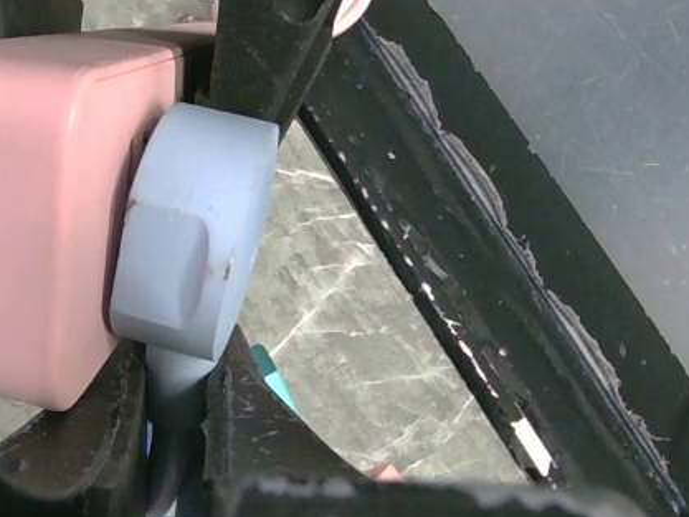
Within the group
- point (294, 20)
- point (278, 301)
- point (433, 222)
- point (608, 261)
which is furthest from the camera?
point (608, 261)

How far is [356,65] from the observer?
40.3cm

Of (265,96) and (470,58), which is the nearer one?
(265,96)

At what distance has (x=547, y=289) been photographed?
16.13 inches

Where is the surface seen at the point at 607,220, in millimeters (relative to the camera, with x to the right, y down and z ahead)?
(150, -22, 447)

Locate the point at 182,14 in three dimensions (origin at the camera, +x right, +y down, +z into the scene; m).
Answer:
(-0.084, -0.127, 0.360)

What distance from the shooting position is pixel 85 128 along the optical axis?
7.3cm

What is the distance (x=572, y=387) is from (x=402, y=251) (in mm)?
117

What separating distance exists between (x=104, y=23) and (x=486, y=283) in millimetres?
239

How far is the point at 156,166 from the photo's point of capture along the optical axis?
0.09 meters

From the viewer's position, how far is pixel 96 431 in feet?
0.28

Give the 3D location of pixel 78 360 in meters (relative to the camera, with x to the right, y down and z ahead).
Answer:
(-0.034, 0.013, 0.086)

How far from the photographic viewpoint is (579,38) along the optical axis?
0.49m

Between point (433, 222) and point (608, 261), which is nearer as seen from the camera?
point (433, 222)

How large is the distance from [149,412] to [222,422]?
21 mm

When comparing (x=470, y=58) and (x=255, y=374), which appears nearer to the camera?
(x=255, y=374)

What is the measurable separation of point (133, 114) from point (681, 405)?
410 mm

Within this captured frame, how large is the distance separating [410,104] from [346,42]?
0.165 ft

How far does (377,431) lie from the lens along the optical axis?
13.58 inches

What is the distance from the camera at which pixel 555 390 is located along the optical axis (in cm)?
39.7

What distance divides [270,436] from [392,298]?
0.934 feet

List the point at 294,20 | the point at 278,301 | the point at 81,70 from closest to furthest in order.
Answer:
the point at 81,70 → the point at 294,20 → the point at 278,301

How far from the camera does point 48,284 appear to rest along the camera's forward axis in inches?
3.02
